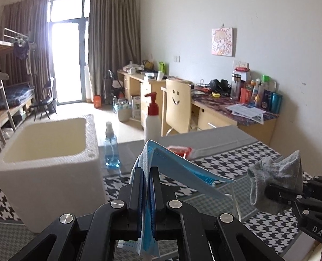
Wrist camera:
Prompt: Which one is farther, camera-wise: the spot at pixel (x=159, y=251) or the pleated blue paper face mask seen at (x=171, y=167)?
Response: the spot at pixel (x=159, y=251)

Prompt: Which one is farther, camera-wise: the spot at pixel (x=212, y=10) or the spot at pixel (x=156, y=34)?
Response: the spot at pixel (x=156, y=34)

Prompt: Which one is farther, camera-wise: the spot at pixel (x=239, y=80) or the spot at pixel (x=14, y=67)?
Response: the spot at pixel (x=14, y=67)

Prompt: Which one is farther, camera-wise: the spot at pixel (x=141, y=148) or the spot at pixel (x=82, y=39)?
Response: the spot at pixel (x=82, y=39)

